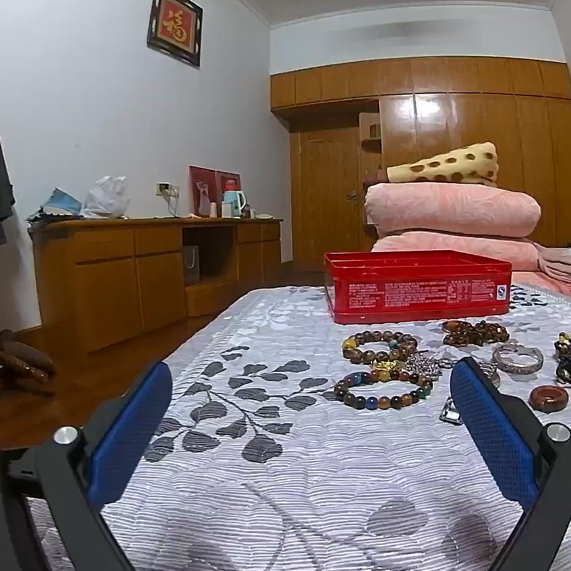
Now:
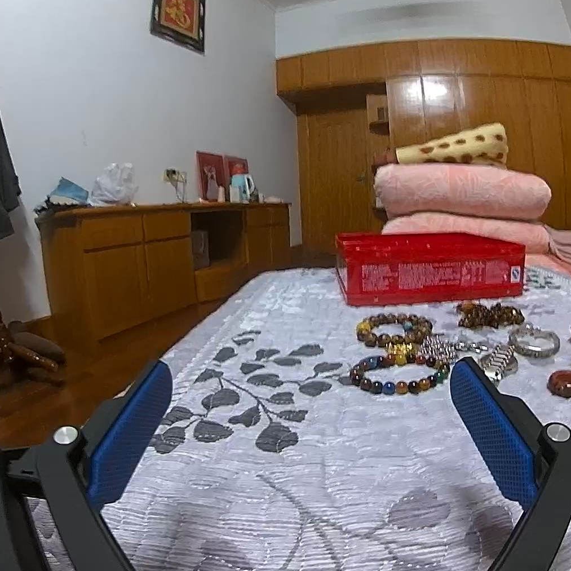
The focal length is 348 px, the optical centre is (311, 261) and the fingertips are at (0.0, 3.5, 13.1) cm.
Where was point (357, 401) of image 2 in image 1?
[340, 415]
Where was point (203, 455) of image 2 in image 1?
[190, 464]
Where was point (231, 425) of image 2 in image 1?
[219, 436]
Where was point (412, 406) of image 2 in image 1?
[394, 421]
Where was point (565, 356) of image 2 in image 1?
[547, 372]
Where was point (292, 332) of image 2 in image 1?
[279, 348]
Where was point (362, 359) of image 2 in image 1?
[346, 375]
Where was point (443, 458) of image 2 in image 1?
[422, 470]
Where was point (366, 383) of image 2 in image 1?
[350, 398]
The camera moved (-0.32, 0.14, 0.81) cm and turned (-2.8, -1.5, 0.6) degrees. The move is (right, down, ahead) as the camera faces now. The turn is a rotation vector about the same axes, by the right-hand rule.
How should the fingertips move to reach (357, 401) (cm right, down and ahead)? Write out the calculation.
Match in image 1: (340, 415)
Lens distortion: too large to triangulate
Depth by eye ≈ 19.8 cm
Right of the camera ≈ 2.8 cm
Down from the camera ≈ 8.5 cm
Offset = (right, down, depth) − fingertips = (2.8, 8.5, 19.8) − (0.0, 3.5, 13.1) = (2.8, 5.0, 6.7) cm
Between the fingers? no
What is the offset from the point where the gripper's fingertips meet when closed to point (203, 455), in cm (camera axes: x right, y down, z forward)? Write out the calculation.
Match in image 1: (190, 464)
Lens distortion: too large to triangulate
Depth by eye ≈ 14.4 cm
Right of the camera ≈ -5.3 cm
Down from the camera ≈ 9.4 cm
Offset = (right, down, depth) − fingertips = (-5.3, 9.4, 14.4) − (0.0, 3.5, 13.1) = (-5.3, 5.9, 1.3) cm
Between the fingers? no
